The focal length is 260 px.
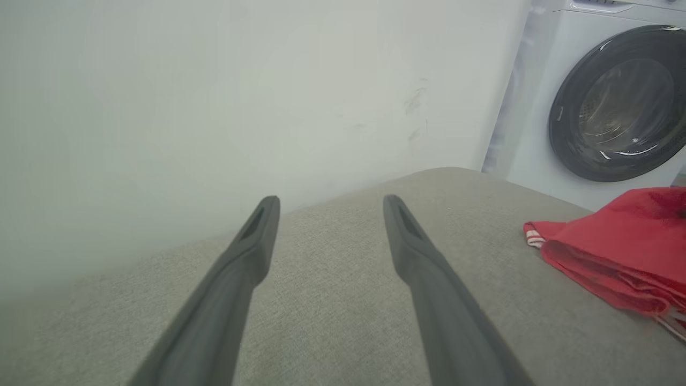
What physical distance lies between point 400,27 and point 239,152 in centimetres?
41.2

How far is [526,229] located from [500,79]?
2.233ft

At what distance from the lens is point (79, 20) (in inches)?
10.65

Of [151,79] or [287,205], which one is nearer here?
[151,79]

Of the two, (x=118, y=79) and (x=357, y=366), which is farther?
(x=118, y=79)

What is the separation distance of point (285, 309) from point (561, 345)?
0.208 metres

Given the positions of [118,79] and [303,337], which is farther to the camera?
[118,79]

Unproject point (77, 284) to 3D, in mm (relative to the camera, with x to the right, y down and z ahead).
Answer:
(-242, 94, 230)

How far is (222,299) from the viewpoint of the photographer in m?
0.060

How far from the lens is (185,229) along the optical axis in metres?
0.412

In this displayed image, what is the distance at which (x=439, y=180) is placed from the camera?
45.9 cm

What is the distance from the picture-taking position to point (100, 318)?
0.192 metres

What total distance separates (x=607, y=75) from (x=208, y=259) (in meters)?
1.081

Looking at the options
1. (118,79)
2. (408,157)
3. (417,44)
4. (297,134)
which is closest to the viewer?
(118,79)

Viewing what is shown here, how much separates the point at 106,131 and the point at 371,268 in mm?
356

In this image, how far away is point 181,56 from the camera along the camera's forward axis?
1.119 feet

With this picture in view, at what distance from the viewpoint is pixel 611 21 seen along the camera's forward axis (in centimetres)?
64.7

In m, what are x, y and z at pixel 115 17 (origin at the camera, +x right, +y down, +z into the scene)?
(-0.258, -0.189, 0.289)

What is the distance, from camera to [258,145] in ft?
1.461

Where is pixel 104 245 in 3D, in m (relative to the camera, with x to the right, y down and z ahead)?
(-0.324, 0.086, 0.349)

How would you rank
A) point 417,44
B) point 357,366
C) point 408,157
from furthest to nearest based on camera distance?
point 408,157 > point 417,44 > point 357,366

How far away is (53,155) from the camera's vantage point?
291 millimetres

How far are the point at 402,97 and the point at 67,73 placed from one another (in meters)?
0.567
